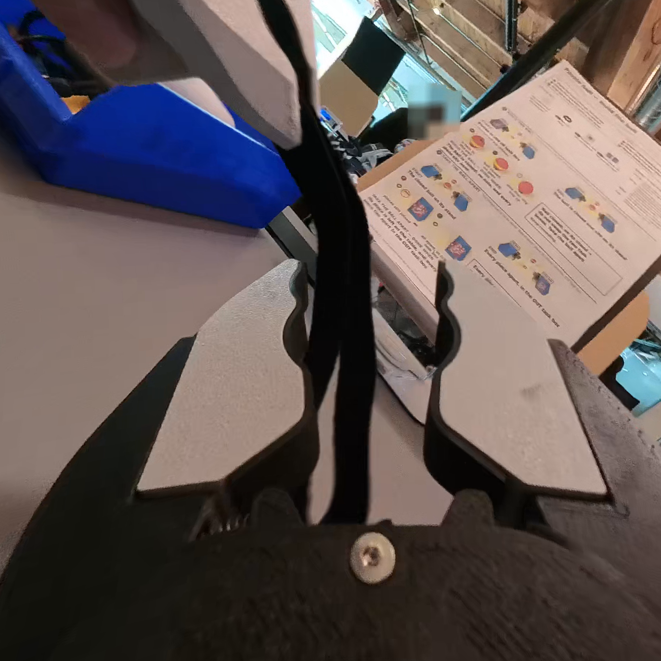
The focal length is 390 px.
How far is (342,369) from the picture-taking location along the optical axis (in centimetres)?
13.6

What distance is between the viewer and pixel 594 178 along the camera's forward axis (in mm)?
442

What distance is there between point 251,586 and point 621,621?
0.04 metres

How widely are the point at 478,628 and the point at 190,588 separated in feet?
0.11

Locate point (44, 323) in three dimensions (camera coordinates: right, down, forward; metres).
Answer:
(-0.135, -0.007, 0.205)

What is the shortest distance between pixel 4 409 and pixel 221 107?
43.3 centimetres

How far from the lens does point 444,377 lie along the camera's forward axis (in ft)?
0.27

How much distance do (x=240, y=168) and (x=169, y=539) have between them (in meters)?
0.36

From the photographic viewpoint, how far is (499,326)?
92 mm

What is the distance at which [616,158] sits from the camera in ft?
1.50

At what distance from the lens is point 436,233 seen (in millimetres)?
423

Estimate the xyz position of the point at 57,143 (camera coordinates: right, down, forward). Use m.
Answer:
(-0.166, -0.119, 0.248)

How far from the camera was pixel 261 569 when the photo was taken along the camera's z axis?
5.4 cm

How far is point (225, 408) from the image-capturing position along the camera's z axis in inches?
3.13

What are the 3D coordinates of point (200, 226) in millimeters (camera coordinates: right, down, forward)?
(-125, -108, 395)

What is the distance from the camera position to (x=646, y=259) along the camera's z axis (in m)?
0.41
